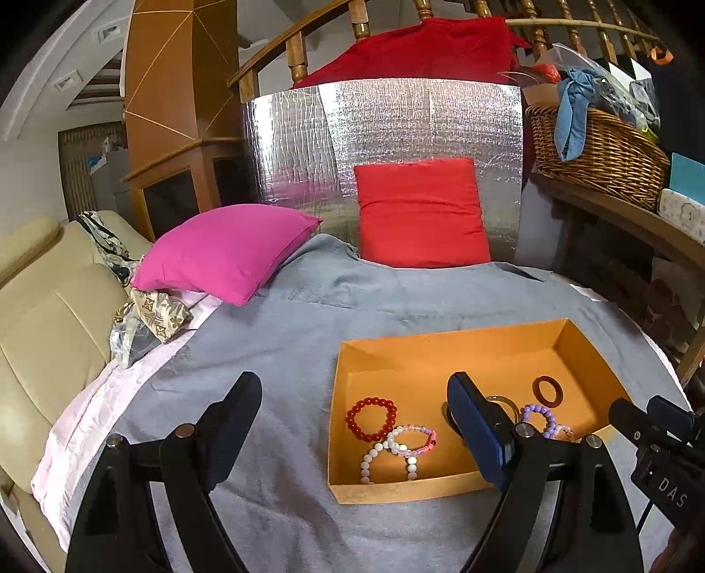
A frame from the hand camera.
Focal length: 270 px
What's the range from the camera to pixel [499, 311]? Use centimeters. around 47.0 centimeters
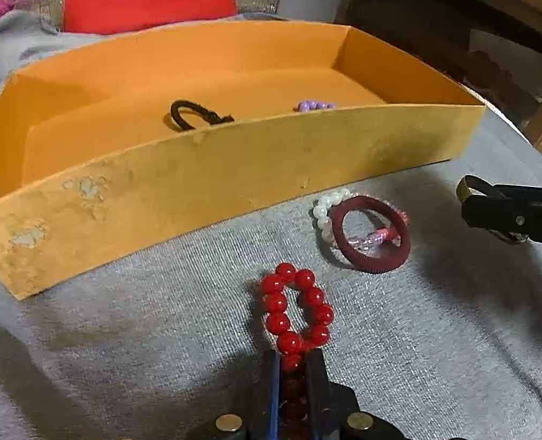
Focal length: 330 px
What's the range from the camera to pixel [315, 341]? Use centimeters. around 13.2 centimeters
